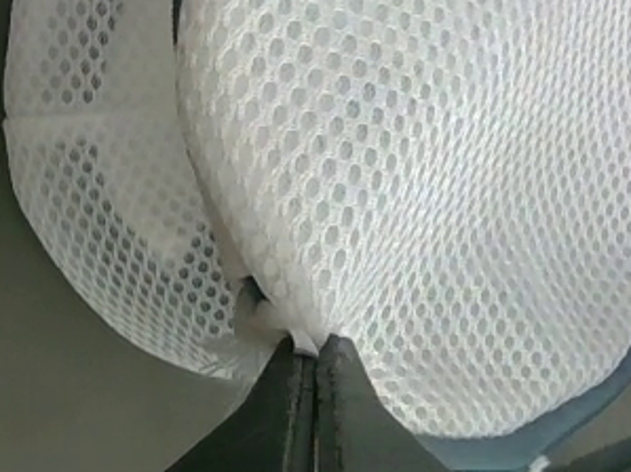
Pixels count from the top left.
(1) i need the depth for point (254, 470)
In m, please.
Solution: Estimated at 0.086 meters.
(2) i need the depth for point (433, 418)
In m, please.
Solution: Estimated at 0.162 meters.
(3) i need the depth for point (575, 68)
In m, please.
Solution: Estimated at 0.179 meters.
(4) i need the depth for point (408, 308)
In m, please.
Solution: Estimated at 0.156 meters.
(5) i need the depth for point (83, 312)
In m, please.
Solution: Estimated at 0.241 meters.
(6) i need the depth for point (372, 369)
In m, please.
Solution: Estimated at 0.152 meters.
